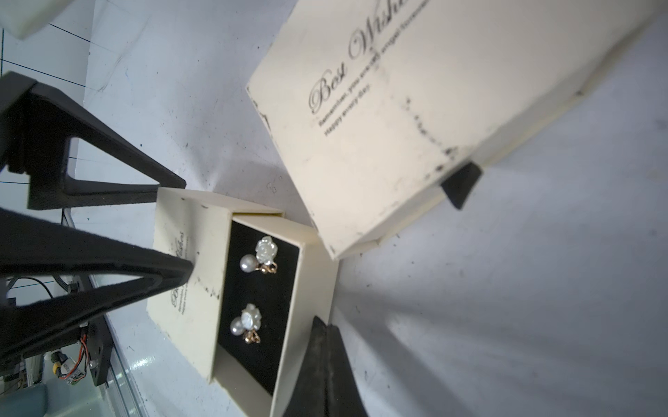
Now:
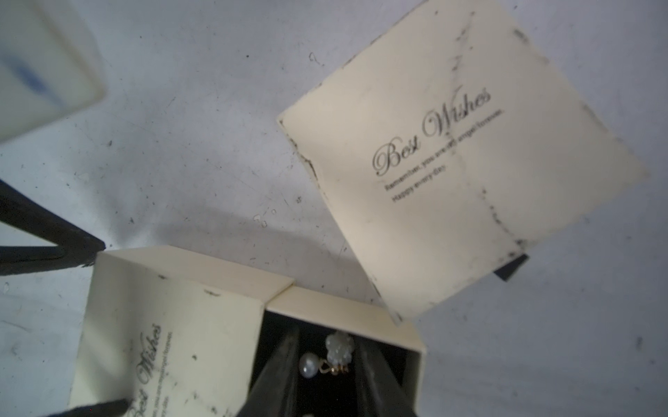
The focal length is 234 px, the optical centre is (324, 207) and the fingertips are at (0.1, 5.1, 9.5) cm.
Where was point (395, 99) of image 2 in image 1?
[326, 33]
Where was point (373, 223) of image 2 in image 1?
[311, 161]
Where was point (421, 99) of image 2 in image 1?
[347, 22]
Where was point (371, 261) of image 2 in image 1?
[310, 198]
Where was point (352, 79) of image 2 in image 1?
[294, 28]
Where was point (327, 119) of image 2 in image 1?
[277, 73]
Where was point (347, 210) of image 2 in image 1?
[292, 153]
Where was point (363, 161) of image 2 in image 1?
[301, 103]
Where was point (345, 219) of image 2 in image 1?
[290, 162]
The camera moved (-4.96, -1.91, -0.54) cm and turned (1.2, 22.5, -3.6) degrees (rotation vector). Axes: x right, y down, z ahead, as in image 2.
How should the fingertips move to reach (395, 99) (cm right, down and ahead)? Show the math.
Same point in image 1: (326, 33)
Lens distortion: small
Corrected for the turn = (326, 33) rotated by (-1.2, -22.5, 3.6) degrees = (242, 27)
Parallax in x = 242 - 395 = -153 px
Pixels from centre = 242 - 324 = -82 px
Depth = (focal length * move right - pixels from centre * move ahead) / parallax = (234 * (-4.96) - (-82) * (-0.54)) / (-153) = (-1160.64 - 44.28) / (-153) = -1204.92 / (-153) = 7.9 cm
Right of the camera ~ 2.4 cm
Down from the camera ~ -3.4 cm
From the fingertips = (right, down, depth) - fingertips = (2.4, -3.4, 7.9) - (0.1, 5.1, 9.5) = (2.3, -8.5, -1.6) cm
Between the fingers? no
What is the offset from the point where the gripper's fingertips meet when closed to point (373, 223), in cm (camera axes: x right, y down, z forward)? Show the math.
Same point in image 1: (311, 161)
Lens distortion: small
Corrected for the turn = (311, 161) rotated by (-1.2, -22.5, 3.6) degrees = (215, 158)
Parallax in x = 215 - 373 = -158 px
Pixels from centre = 215 - 324 = -109 px
Depth = (focal length * move right - pixels from centre * move ahead) / parallax = (234 * (-4.96) - (-109) * (-0.54)) / (-158) = (-1160.64 - 58.86) / (-158) = -1219.5 / (-158) = 7.7 cm
Right of the camera = (x - centre x) * depth / focal length = (373 - 324) * 7.7 / 234 = 1.6 cm
Down from the camera = (y - centre y) * depth / focal length = (223 - 207) * 7.7 / 234 = 0.5 cm
From the fingertips = (right, down, depth) - fingertips = (1.6, 0.5, 7.7) - (0.1, 5.1, 9.5) = (1.5, -4.6, -1.8) cm
Between the fingers? no
